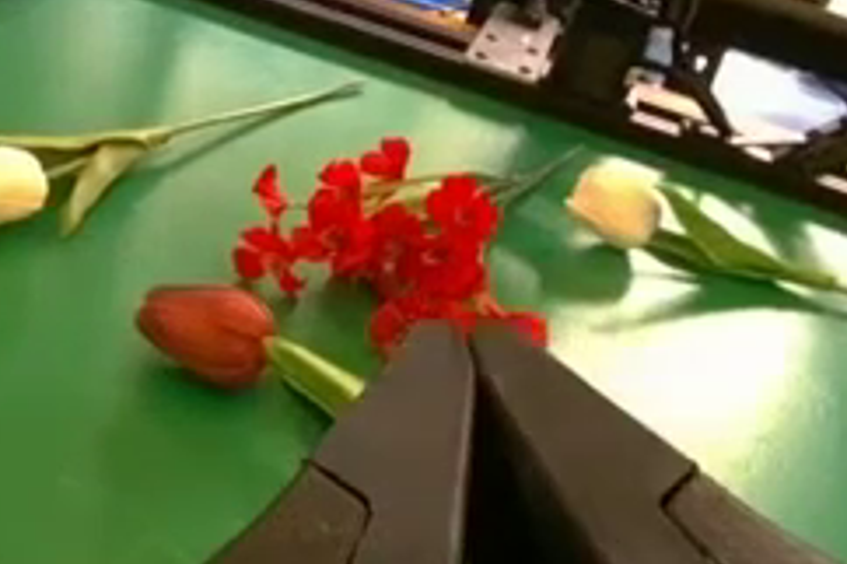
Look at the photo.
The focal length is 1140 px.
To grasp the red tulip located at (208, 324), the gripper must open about four centimetres.
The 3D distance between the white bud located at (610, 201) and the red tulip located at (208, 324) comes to twenty-seven centimetres.
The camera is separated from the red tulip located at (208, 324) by thirty-eight centimetres.
